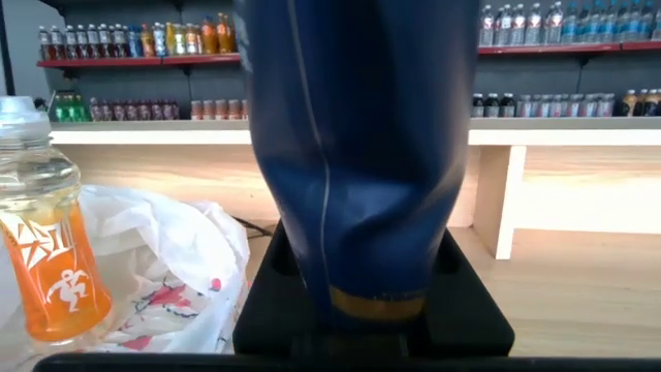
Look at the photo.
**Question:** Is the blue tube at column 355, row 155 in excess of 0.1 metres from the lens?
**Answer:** no

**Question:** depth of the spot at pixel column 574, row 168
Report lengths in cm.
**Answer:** 48.2 centimetres

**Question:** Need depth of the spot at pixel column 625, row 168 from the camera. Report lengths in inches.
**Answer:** 18.5 inches

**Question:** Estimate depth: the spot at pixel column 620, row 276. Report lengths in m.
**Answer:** 0.398 metres

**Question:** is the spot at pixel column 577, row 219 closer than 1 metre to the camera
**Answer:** yes

